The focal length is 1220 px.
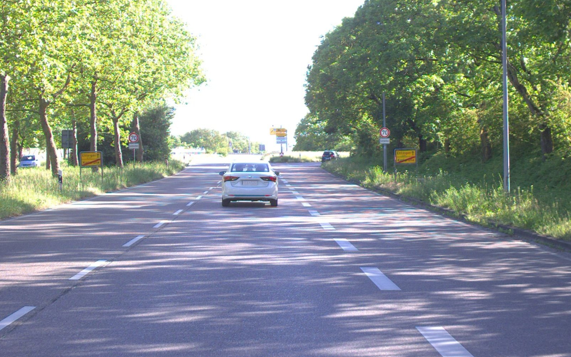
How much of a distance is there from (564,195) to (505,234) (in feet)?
30.8

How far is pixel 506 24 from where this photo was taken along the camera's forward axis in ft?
127

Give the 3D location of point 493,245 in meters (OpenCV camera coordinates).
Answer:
(3.93, 1.26, 23.01)

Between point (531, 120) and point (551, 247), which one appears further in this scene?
point (531, 120)

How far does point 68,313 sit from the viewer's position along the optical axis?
12.6 m

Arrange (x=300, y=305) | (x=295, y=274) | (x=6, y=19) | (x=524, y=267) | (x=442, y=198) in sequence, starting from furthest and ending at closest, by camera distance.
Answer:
1. (x=442, y=198)
2. (x=6, y=19)
3. (x=524, y=267)
4. (x=295, y=274)
5. (x=300, y=305)

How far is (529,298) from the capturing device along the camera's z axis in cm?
1441

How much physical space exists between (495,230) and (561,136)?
13761 millimetres

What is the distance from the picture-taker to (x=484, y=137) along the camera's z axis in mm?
54997

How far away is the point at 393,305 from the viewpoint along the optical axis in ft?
44.6

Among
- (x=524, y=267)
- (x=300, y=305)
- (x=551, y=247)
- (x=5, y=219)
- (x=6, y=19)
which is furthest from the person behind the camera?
(x=6, y=19)

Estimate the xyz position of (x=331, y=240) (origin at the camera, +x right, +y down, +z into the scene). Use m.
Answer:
(0.92, 1.24, 24.66)

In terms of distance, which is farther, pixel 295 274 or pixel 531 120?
pixel 531 120

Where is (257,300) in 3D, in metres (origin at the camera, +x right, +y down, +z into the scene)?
(-0.32, 1.38, 13.84)

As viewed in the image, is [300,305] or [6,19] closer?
[300,305]

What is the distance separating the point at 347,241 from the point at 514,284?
8243mm

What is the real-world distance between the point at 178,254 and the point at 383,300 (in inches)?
280

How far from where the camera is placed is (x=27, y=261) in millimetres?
18999

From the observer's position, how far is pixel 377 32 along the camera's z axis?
6211 centimetres

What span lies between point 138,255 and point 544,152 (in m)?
26.1

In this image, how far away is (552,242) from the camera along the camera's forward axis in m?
22.7

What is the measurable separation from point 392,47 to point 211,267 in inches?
1346

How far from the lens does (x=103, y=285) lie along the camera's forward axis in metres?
15.4
